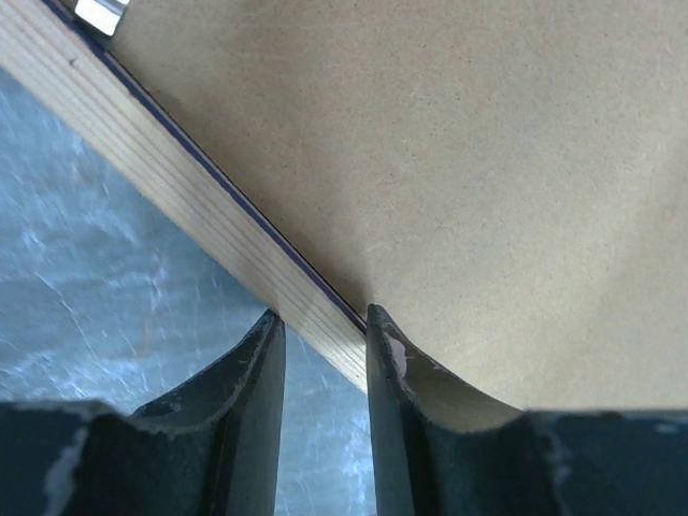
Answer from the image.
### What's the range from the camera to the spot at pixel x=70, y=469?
Roughly 0.031 metres.

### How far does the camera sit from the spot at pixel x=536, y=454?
Estimated at 0.033 metres.

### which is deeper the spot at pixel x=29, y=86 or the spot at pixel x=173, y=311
The spot at pixel x=173, y=311 is deeper.

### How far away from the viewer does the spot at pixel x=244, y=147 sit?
It's 0.122 metres away.

